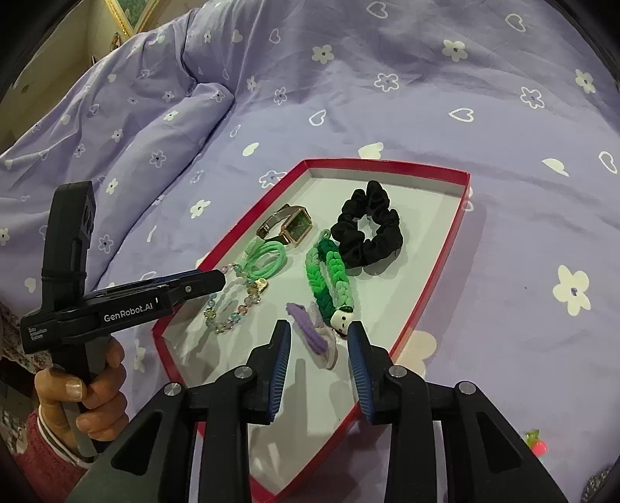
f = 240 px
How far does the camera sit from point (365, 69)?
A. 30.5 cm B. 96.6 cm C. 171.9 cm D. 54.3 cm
A
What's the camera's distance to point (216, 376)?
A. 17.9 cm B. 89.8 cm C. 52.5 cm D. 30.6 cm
A
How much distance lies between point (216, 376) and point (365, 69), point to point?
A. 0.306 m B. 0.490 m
B
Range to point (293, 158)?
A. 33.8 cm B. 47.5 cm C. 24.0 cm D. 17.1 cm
A
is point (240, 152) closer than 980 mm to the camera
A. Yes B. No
A
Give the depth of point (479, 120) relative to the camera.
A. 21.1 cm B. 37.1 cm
A
